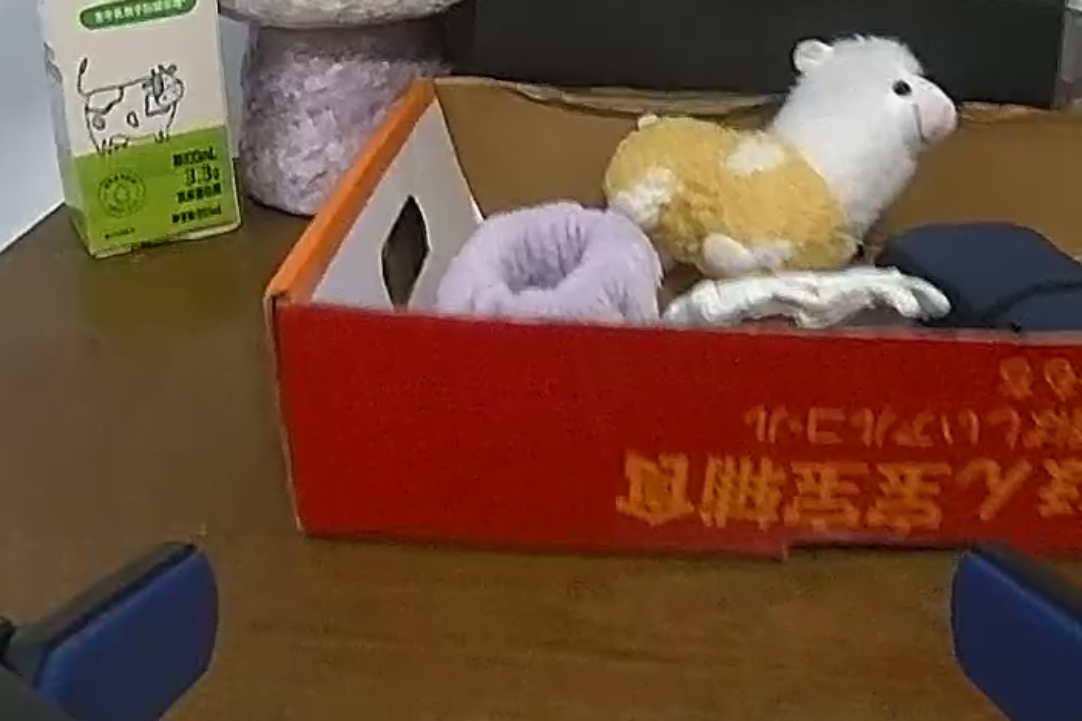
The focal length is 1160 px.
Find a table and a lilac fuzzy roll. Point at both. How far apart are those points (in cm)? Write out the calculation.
Table: pixel (3, 474), depth ≈ 32.6 cm
Lilac fuzzy roll: pixel (545, 266), depth ≈ 36.2 cm
Offset across the image ≈ 18.2 cm
Depth offset = 36.2 - 32.6 = 3.6 cm
Total distance = sqrt(offset across the image^2 + depth offset^2) = sqrt(18.2^2 + 3.6^2) = 18.6 cm
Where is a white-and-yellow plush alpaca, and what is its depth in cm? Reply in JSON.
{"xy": [784, 165], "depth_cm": 41.4}
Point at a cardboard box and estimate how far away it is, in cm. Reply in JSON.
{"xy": [837, 443], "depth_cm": 28.2}
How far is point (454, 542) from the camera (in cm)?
30.4
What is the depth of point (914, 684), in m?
0.257
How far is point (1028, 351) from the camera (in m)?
0.269
